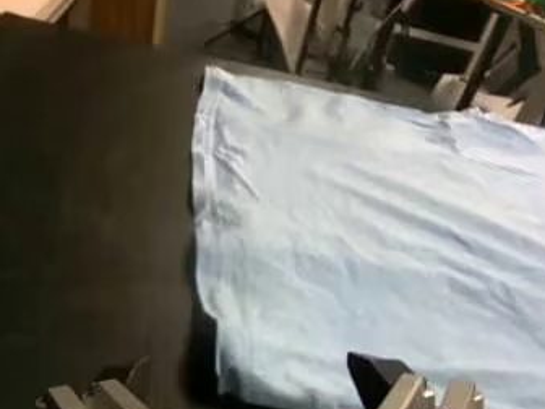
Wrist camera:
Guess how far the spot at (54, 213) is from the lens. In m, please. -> The spot at (54, 213) sits about 0.301 m away.
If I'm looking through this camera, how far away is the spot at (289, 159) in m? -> Estimated at 0.442 m.
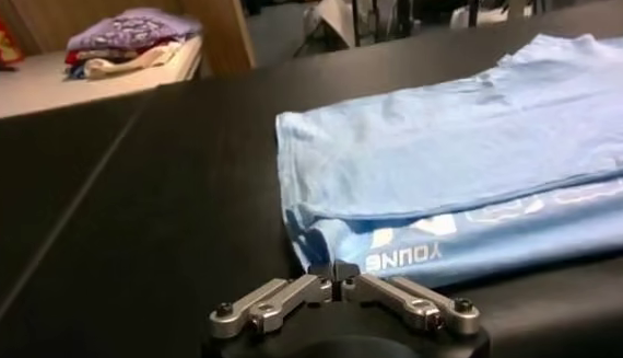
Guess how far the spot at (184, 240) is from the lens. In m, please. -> The spot at (184, 240) sits about 0.301 m away.
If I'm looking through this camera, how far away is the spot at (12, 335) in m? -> Estimated at 0.249 m.
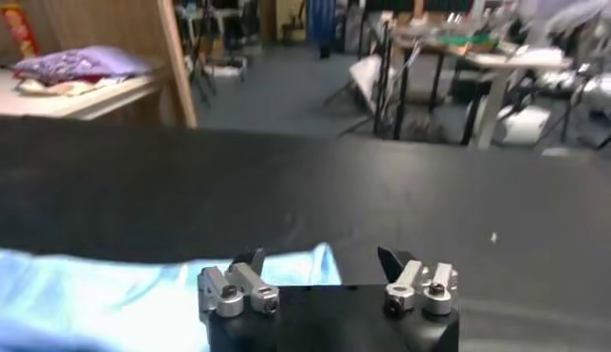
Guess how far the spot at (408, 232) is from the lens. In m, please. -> The spot at (408, 232) sits about 0.362 m away.
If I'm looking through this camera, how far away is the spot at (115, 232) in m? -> Estimated at 0.368 m.
